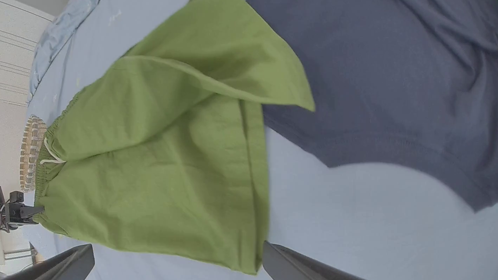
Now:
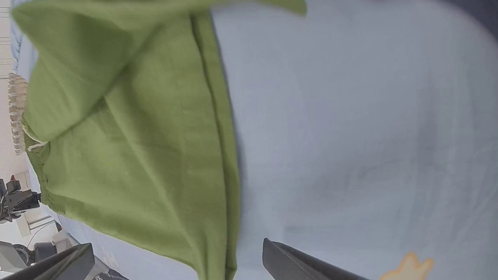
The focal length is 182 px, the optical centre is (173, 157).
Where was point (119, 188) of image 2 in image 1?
[150, 251]
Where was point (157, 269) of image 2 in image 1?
out of view
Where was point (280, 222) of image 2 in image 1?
out of view
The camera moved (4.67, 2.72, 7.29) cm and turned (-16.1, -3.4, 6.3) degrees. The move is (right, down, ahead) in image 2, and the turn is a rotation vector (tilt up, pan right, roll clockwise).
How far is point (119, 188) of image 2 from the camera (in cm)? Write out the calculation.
Same point in image 1: (150, 251)
Lens distortion: too large to triangulate
Depth by eye: about 17.1 cm
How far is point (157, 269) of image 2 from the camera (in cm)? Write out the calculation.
Same point in image 1: out of view, so can't triangulate
Depth by eye: about 18.3 cm
